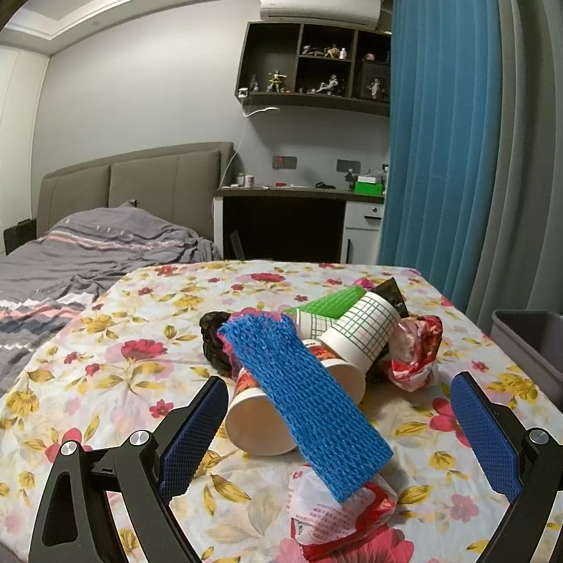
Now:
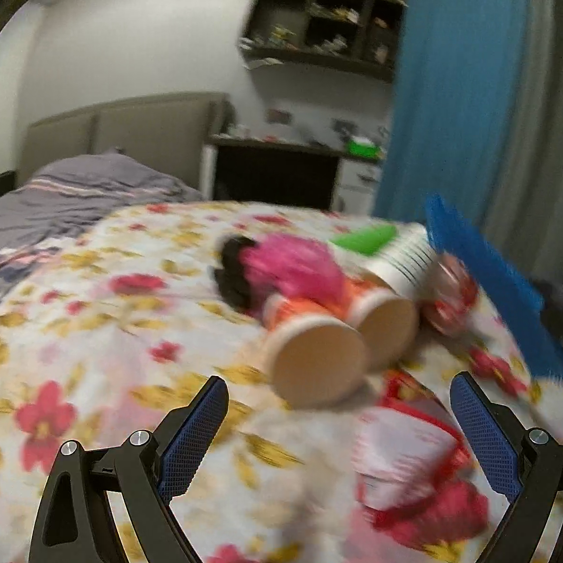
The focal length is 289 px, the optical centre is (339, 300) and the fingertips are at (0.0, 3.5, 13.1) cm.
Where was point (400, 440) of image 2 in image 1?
[319, 494]
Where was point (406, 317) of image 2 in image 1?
[356, 382]
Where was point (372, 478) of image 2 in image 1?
[294, 518]
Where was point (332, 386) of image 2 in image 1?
[281, 443]
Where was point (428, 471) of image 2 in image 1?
[349, 517]
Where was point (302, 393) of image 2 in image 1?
[257, 447]
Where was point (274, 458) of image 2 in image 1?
[230, 494]
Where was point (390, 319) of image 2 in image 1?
[338, 385]
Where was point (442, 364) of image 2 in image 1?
[397, 419]
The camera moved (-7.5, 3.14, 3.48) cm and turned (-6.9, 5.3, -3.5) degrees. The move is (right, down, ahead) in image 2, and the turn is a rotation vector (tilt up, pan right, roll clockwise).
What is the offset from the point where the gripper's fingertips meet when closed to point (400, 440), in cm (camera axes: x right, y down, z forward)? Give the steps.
In image 1: (319, 494)
Lens distortion: too large to triangulate
Depth by eye: about 14.5 cm
Right of the camera: about 3.4 cm
Down from the camera: about 7.8 cm
From the fingertips = (right, down, depth) - fingertips = (3.4, 7.8, 14.5) - (0.0, 3.5, 13.1) = (3.4, 4.3, 1.4) cm
Would the fingertips close on that exact spot? no
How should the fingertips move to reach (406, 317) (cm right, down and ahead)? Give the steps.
In image 1: (356, 382)
Lens distortion: small
Corrected for the turn = (356, 382) rotated by (6.9, -5.3, 3.5) degrees = (325, 345)
Disparity in x = 325 - 406 = -81 px
Pixels from centre = 325 - 339 = -14 px
Depth = (focal length * move right - pixels from centre * move ahead) / disparity = (289 * (-7.5) - (-14) * 3.48) / (-81) = (-2167.5 - (-48.72)) / (-81) = -2118.78 / (-81) = 26.2 cm
Right of the camera = (x - centre x) * depth / focal length = (406 - 339) * 26.2 / 289 = 6.1 cm
Down from the camera = (y - centre y) * depth / focal length = (317 - 300) * 26.2 / 289 = 1.5 cm
From the fingertips = (right, down, depth) - fingertips = (6.1, 1.5, 26.2) - (0.0, 3.5, 13.1) = (6.1, -2.0, 13.1) cm
Would the fingertips close on that exact spot? no
